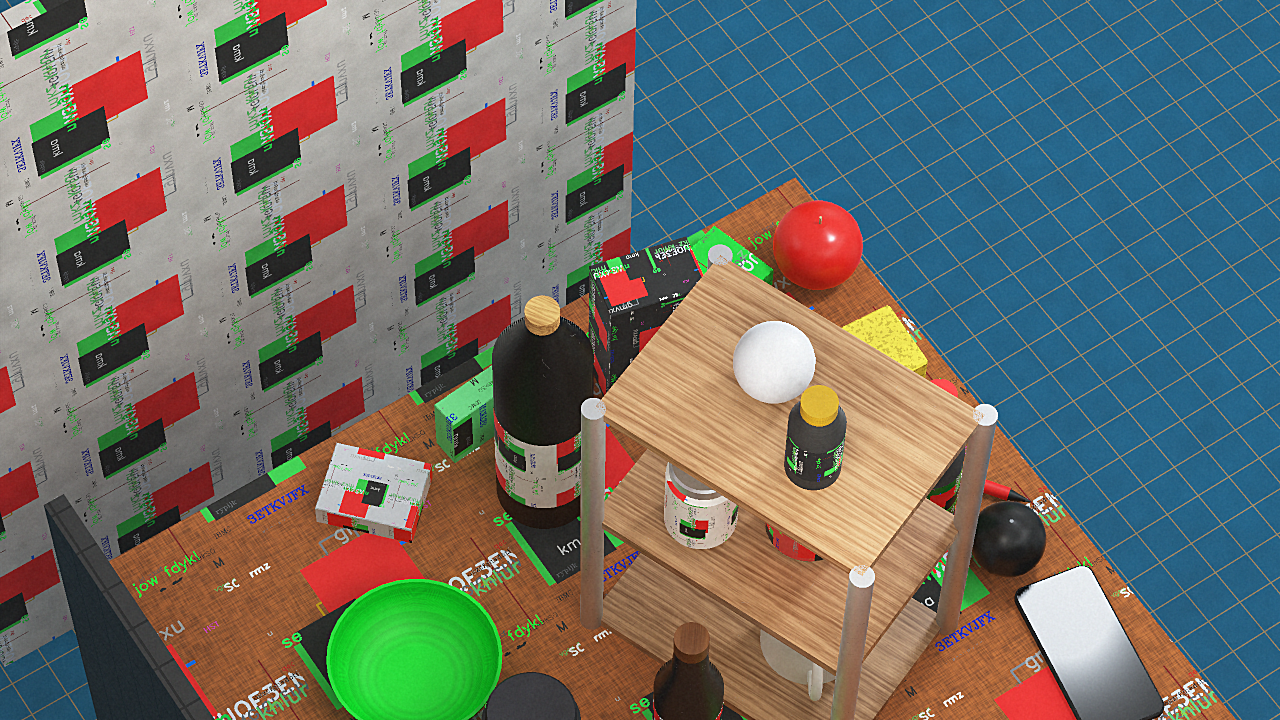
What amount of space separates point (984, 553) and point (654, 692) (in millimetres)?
360

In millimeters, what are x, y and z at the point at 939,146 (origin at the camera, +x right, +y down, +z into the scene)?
(351, -250, 4536)

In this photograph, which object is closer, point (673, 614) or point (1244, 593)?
point (673, 614)

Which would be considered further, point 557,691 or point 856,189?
point 856,189

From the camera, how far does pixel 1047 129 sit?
14.929 feet

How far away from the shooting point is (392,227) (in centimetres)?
394.4

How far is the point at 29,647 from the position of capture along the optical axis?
4.177 meters

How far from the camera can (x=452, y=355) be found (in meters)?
4.235

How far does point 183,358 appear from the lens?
3.899 meters

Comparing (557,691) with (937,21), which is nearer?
(557,691)

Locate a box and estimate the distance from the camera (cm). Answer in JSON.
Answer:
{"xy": [466, 417], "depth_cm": 349.4}

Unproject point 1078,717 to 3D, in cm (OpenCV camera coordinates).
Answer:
(38.7, 31.6, 342.1)

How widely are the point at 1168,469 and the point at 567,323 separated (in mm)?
1211

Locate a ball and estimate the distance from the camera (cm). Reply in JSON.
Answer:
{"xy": [1009, 539], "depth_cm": 344.4}

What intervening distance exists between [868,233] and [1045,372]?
268 millimetres

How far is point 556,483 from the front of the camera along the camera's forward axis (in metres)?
3.445

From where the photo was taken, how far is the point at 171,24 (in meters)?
3.439

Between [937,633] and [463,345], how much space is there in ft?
3.068

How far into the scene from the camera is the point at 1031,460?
4.325 m
